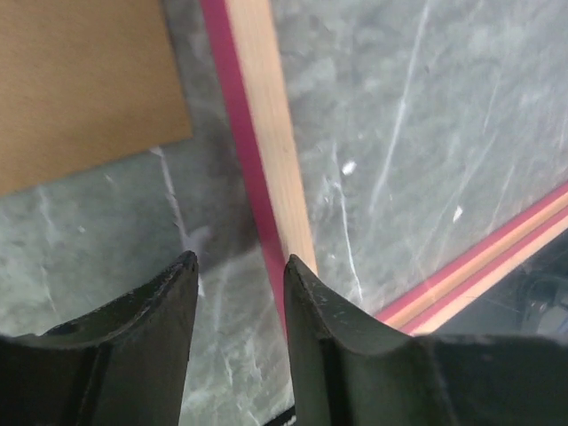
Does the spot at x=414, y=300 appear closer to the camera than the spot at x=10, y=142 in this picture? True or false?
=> False.
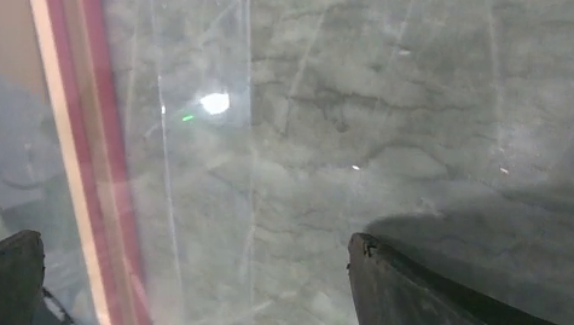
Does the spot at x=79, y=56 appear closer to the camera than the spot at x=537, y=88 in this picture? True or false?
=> False.
